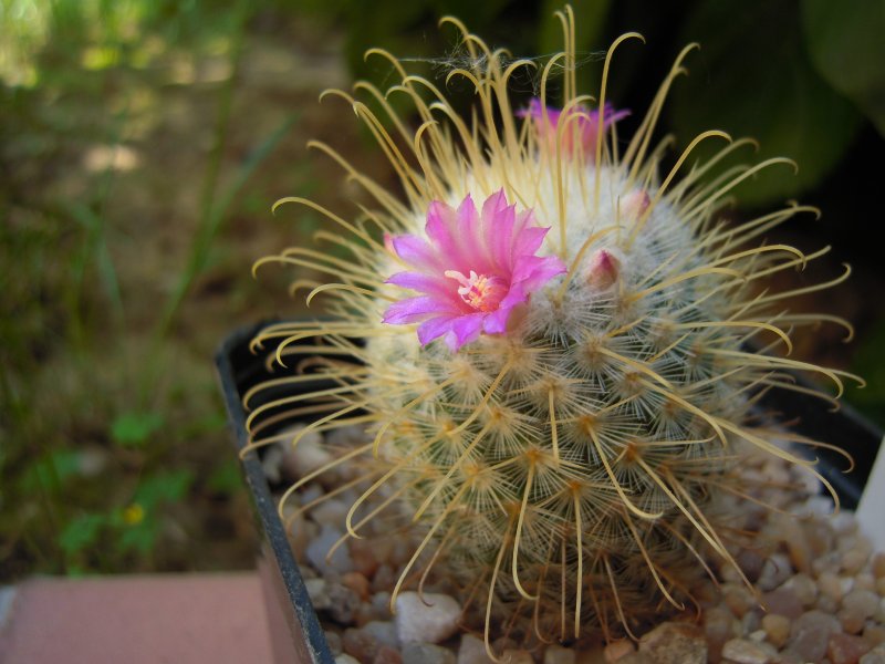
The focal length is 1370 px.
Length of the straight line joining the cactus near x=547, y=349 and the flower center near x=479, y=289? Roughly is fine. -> Estimated: 1 cm.
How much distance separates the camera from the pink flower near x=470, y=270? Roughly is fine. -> 16 cm or so.
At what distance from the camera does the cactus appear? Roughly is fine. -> Close to 16 cm.
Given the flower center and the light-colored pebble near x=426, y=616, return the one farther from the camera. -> The light-colored pebble, it's more distant.
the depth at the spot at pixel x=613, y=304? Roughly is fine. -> Approximately 16 cm.
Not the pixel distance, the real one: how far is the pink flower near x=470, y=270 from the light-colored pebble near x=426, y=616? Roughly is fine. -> About 5 cm, straight-line.
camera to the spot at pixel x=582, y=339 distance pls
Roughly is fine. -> The depth is 16 cm.
